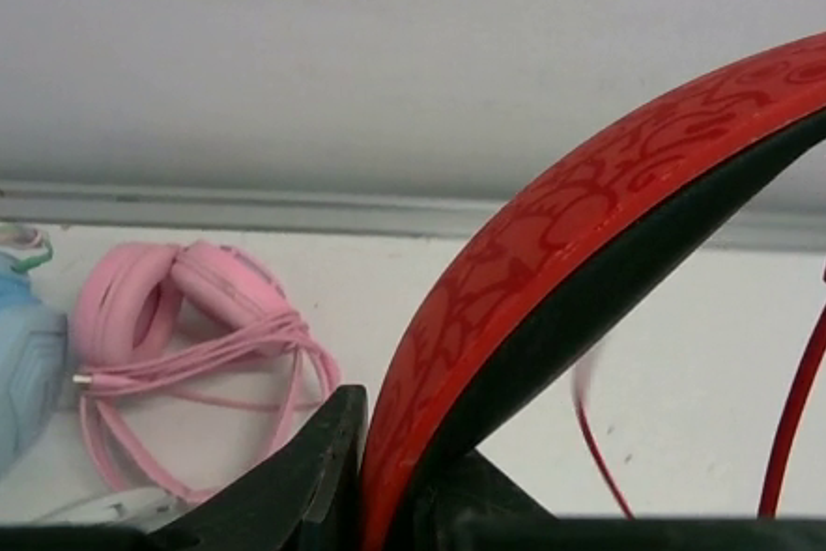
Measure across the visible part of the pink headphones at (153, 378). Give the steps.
Physical size ≈ 16.9 cm
Edge pixels: (82, 429), (280, 288)
Size in pixels = √((280 - 82)² + (429 - 288)²) = 243 px
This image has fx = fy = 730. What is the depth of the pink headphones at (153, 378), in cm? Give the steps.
Distance = focal length · physical size / size in pixels = 730 · 16.9 / 243 = 50.8 cm
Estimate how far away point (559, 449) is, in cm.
58.7
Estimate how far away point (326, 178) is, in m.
0.70
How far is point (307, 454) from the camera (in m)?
0.10
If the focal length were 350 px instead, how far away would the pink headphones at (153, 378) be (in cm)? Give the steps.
Distance = focal length · physical size / size in pixels = 350 · 16.9 / 243 = 24.3 cm
